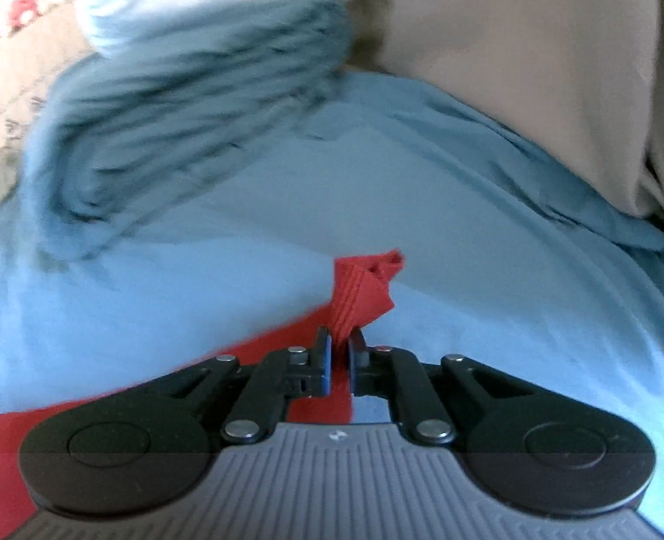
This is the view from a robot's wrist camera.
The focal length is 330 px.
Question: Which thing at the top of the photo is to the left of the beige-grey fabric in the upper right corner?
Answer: A thick, rolled or folded blue-grey blanket is to its left.

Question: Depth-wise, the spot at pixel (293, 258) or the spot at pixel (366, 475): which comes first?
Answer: spot at pixel (366, 475)

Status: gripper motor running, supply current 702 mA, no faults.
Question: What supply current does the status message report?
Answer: 702 mA

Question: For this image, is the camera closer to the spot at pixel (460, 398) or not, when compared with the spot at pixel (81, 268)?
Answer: yes

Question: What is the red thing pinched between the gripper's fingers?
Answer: It is a piece of red cloth.

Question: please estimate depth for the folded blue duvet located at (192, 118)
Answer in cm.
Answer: 26.2

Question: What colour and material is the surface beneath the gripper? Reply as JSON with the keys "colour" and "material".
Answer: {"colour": "blue", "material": "fabric"}

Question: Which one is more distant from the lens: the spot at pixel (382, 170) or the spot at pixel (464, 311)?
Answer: spot at pixel (382, 170)

